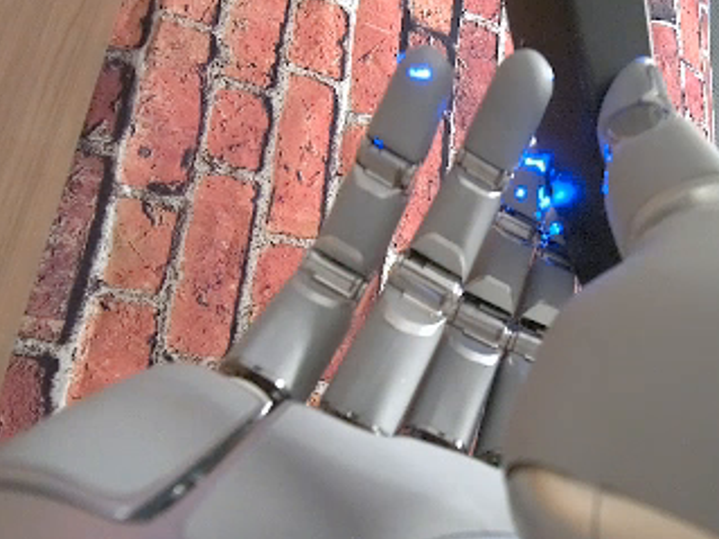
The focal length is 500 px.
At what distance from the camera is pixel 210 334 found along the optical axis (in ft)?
1.75

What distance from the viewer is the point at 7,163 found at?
466 millimetres

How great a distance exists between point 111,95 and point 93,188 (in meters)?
0.09

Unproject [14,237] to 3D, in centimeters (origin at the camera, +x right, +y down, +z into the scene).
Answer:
(-26.9, -2.0, 48.8)

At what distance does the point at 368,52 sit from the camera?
2.123 feet

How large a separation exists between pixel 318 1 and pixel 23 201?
0.37 meters

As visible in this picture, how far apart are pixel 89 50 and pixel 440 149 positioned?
359 millimetres

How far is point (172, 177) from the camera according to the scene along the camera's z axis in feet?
1.90

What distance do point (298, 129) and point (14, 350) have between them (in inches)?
12.78

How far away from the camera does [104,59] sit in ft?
1.99

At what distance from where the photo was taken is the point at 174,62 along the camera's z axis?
0.61 meters

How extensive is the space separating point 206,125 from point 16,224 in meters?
0.19

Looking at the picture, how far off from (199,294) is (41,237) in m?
0.13

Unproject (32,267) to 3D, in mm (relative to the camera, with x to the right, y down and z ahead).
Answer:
(-275, 2, 522)

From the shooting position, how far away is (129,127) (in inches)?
23.05

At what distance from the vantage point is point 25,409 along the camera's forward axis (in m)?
0.50

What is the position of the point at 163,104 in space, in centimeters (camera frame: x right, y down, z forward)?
(-19.0, -15.3, 59.5)

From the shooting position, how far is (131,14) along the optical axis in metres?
0.62
